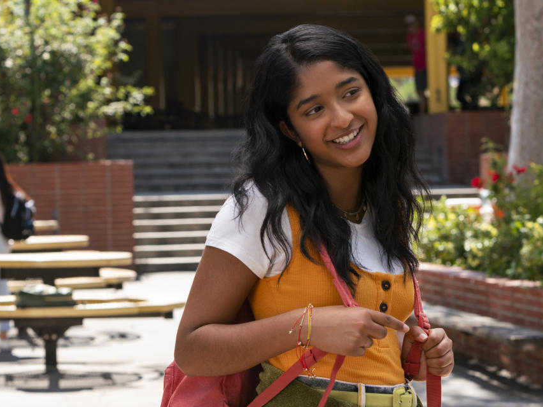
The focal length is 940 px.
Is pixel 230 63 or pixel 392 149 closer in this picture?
pixel 392 149

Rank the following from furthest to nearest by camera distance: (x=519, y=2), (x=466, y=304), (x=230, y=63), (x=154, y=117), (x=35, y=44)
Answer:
1. (x=230, y=63)
2. (x=154, y=117)
3. (x=35, y=44)
4. (x=519, y=2)
5. (x=466, y=304)

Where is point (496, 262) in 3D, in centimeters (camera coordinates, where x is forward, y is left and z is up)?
(735, -176, -46)

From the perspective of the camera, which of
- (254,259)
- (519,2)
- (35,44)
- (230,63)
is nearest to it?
(254,259)

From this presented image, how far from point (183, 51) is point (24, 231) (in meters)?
21.5

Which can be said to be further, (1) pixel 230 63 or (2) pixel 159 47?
(1) pixel 230 63

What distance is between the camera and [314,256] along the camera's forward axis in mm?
1986

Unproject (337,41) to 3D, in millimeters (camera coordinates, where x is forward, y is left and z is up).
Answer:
(2119, -148, 366)

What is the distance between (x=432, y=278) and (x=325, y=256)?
595 centimetres

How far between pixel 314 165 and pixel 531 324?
4.57 m

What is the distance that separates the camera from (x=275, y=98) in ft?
6.95

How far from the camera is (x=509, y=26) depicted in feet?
47.9

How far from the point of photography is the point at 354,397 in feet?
6.61

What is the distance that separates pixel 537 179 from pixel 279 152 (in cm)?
669

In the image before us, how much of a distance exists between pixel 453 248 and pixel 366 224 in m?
6.16

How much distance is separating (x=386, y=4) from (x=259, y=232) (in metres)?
22.5

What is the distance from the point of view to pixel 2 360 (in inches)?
290

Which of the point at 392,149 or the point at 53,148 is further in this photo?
the point at 53,148

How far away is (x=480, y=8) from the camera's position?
47.6 ft

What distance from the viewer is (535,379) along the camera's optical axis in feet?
20.7

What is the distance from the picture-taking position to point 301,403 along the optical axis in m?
1.99

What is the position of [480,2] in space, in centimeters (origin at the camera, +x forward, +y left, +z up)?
(1453, -323, 310)

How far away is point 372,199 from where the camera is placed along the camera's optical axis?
7.43ft
